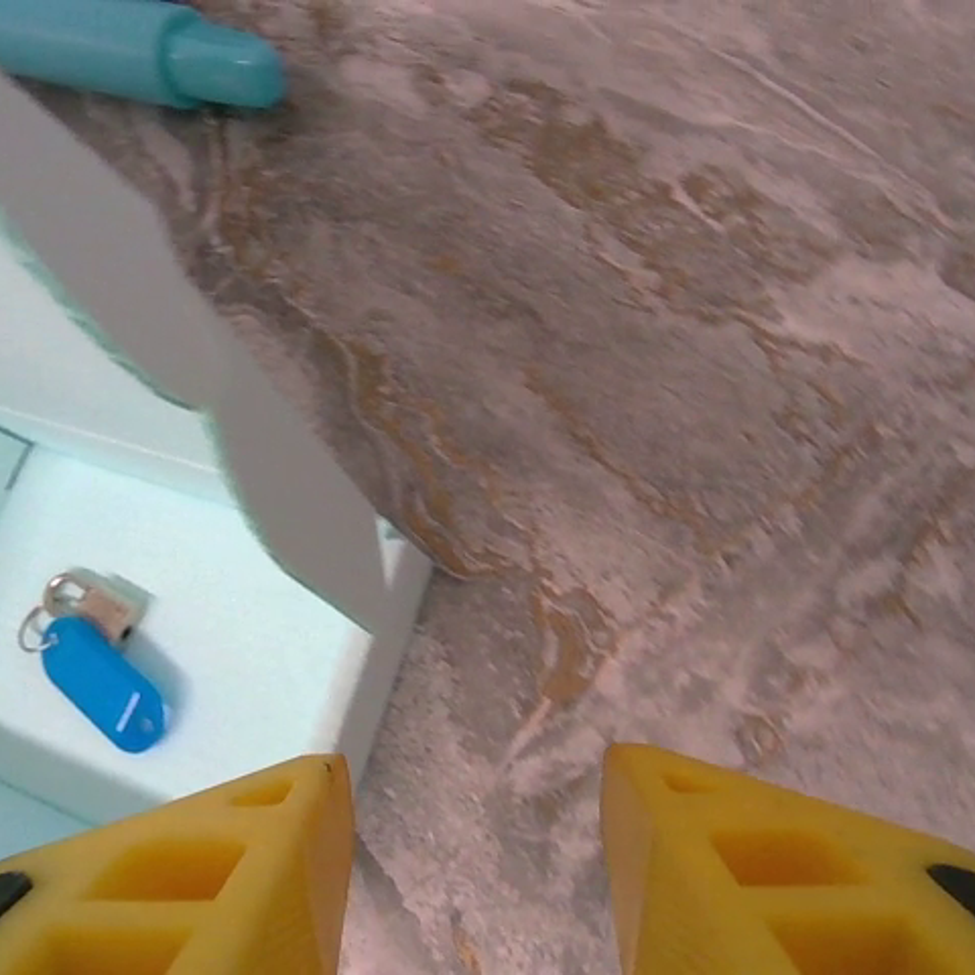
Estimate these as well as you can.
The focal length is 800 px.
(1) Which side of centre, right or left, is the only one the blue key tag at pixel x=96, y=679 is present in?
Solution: left
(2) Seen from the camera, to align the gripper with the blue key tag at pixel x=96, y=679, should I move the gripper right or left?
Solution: left
